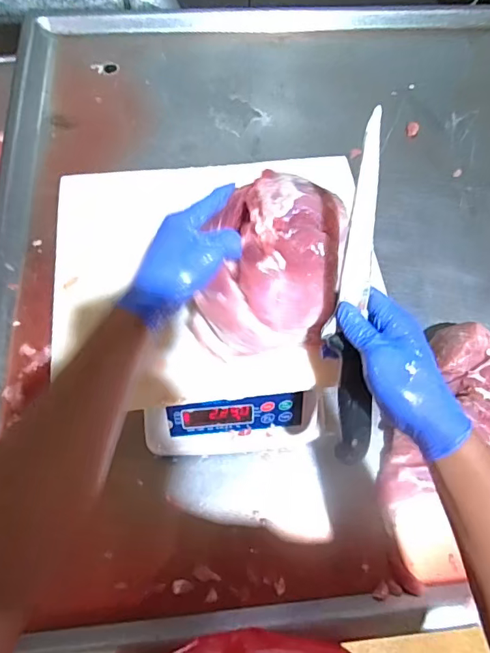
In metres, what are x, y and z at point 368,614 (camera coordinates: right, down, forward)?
(0.146, 0.340, 0.544)

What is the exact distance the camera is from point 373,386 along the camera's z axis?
37.0 centimetres

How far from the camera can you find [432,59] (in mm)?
972

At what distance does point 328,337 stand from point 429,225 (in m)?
0.486

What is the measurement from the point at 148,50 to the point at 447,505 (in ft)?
3.264

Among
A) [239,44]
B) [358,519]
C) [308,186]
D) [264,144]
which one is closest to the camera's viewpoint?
[308,186]

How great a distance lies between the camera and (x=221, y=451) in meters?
0.611

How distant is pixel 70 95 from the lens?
34.66 inches

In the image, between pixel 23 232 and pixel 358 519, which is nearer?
pixel 358 519

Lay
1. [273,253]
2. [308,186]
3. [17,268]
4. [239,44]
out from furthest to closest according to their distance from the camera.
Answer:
[239,44]
[17,268]
[308,186]
[273,253]

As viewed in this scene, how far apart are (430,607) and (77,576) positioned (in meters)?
0.411

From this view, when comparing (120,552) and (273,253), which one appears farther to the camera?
(120,552)

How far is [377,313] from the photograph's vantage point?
39.4cm

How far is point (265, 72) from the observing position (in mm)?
937

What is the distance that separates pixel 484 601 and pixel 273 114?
826 mm

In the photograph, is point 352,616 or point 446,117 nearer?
point 352,616

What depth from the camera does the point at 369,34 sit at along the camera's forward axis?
3.321ft

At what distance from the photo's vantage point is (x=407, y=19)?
1001 mm

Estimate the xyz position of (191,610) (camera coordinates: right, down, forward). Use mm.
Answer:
(-64, 338, 547)

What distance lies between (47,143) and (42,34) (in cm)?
29.5

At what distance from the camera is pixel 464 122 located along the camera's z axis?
89.7cm

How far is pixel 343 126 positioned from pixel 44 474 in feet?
2.634

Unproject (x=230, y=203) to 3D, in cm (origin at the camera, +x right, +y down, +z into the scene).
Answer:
(-1.4, -12.1, 45.3)
